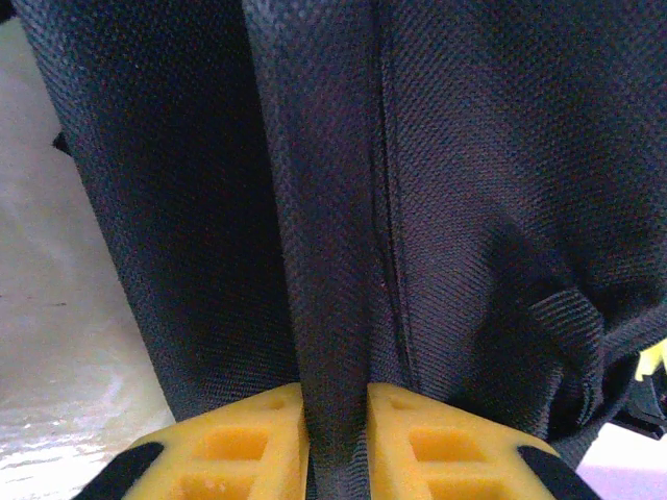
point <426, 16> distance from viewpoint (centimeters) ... 8
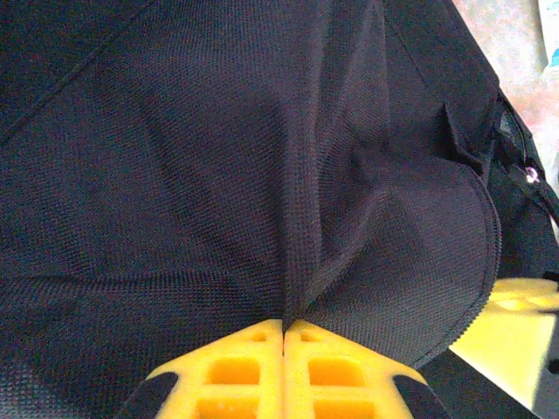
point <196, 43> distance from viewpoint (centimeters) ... 12
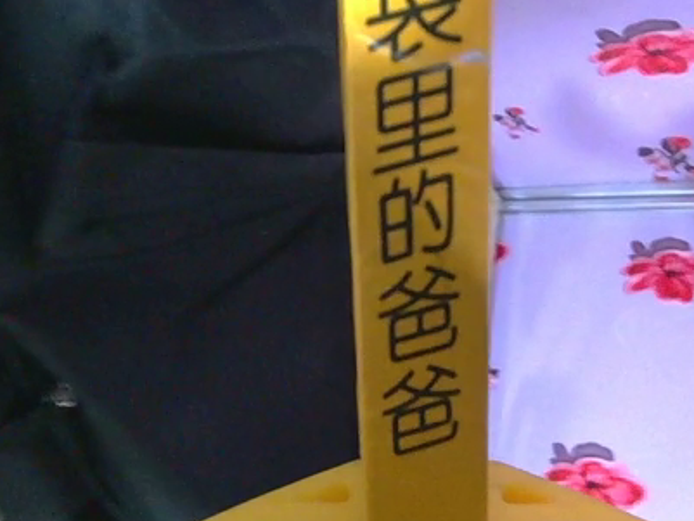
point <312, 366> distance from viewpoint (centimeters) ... 39
